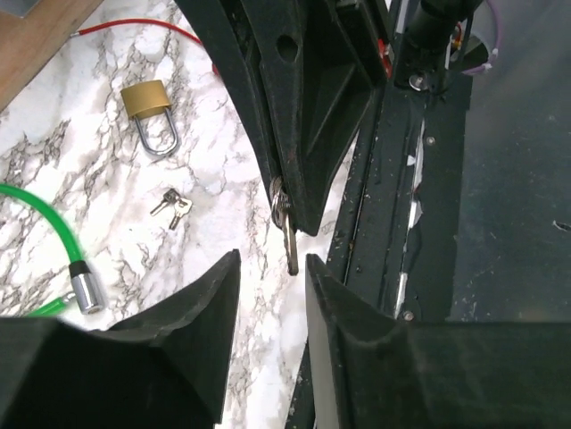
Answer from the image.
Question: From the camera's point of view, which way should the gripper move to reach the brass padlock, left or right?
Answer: Left

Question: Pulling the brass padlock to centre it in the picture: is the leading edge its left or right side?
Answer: Right

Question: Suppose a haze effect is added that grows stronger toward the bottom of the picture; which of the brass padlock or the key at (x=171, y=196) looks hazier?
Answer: The key

